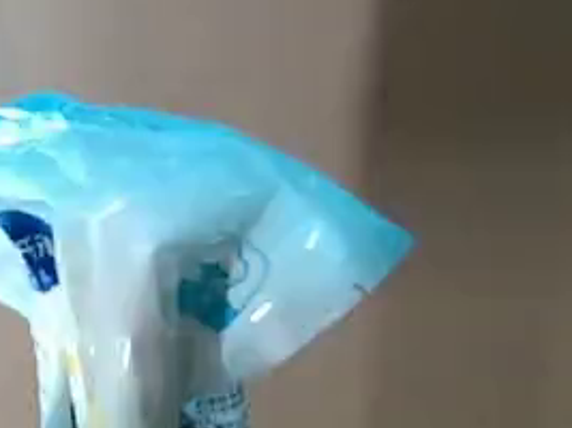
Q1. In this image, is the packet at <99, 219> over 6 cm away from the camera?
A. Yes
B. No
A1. A.

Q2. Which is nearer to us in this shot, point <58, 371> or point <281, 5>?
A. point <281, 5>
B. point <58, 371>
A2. B.

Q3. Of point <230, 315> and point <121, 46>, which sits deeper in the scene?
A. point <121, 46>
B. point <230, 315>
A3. A.

